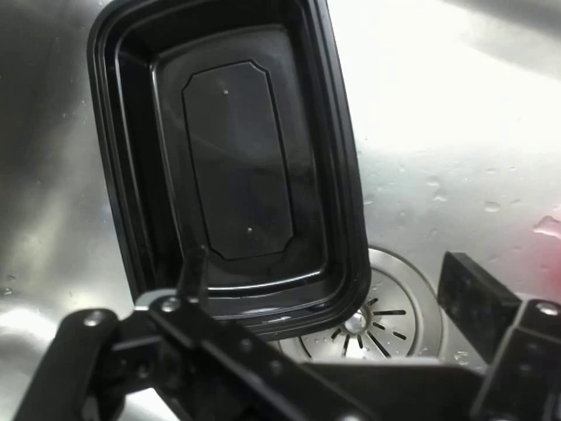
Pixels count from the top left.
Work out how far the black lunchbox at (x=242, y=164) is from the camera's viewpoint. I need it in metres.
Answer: 0.291 m.
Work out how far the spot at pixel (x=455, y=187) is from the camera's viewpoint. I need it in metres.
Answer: 0.277 m.
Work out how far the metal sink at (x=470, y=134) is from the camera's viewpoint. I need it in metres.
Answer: 0.273 m.
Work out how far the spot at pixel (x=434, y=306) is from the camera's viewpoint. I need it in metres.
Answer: 0.285 m.
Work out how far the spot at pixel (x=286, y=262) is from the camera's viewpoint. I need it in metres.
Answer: 0.291 m.
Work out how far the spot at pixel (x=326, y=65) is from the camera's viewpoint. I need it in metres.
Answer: 0.247 m.
